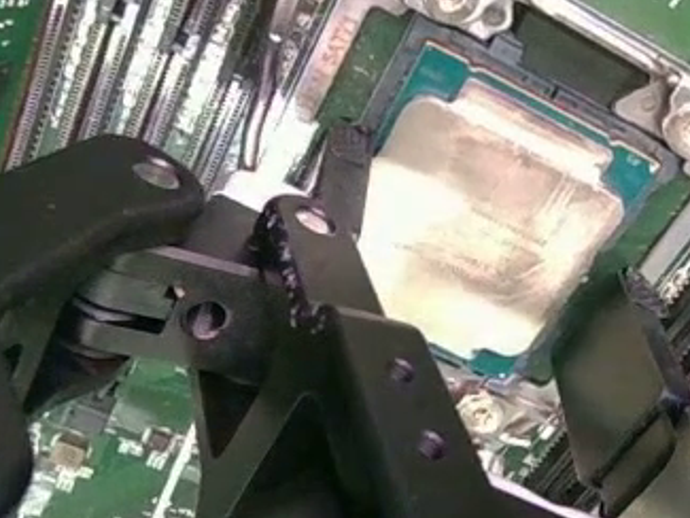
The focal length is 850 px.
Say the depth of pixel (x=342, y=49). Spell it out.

Fourteen centimetres

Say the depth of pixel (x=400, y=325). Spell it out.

Nine centimetres

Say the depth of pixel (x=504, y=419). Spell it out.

Seventeen centimetres

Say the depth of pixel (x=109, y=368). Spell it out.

Ten centimetres

